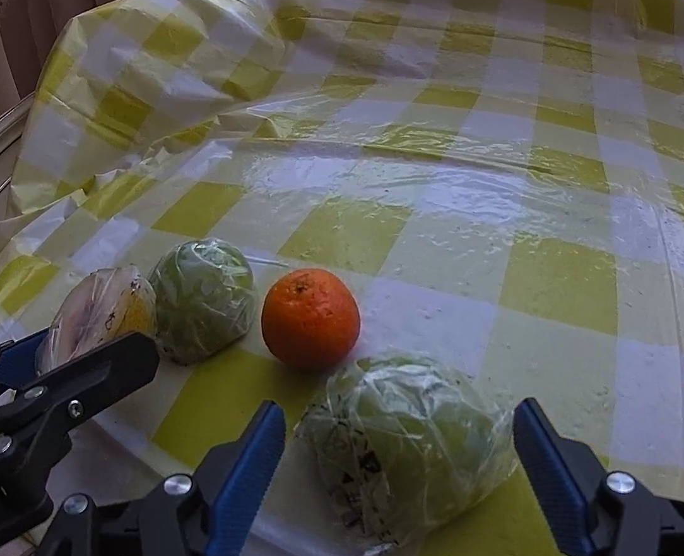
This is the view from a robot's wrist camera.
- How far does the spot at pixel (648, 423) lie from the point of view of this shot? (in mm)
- 105mm
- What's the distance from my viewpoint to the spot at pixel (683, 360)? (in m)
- 0.117m
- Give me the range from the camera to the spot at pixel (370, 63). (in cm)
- 39.0cm
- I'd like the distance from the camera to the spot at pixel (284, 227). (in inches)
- 8.6in
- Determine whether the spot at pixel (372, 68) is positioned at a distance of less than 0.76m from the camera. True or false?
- True
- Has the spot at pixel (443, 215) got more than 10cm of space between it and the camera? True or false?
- True
